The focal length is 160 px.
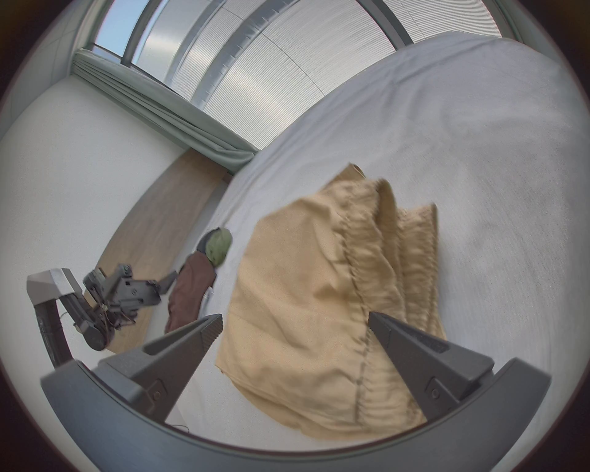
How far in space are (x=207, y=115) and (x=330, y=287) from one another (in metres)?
1.362

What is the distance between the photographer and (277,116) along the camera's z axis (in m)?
0.982

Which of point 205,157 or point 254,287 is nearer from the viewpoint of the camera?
point 254,287

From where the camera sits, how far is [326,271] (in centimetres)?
12.8

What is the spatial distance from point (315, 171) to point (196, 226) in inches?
38.46

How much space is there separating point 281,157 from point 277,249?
0.448 m

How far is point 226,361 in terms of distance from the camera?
0.140 metres

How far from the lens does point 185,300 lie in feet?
1.247

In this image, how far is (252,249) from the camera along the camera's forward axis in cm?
24.8

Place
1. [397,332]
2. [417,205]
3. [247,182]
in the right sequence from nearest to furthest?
1. [397,332]
2. [417,205]
3. [247,182]

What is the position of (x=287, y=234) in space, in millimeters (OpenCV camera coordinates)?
(-8, -3, 192)

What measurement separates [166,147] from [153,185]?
42.7cm

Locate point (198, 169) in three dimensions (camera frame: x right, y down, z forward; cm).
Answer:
(-76.3, -53.7, 109.4)

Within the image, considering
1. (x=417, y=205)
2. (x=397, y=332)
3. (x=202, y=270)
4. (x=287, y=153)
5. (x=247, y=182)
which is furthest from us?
(x=247, y=182)

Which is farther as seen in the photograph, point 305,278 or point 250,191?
point 250,191

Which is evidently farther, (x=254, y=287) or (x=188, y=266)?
(x=188, y=266)

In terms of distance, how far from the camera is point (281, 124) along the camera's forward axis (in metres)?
1.031

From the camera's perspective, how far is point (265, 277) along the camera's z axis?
0.186 m

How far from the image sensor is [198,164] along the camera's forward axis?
1.102 meters

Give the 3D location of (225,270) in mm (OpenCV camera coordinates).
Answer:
(-174, 85, 379)

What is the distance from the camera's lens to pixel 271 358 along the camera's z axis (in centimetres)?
10.4

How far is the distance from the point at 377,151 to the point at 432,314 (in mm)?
206

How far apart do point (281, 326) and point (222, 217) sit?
685 millimetres
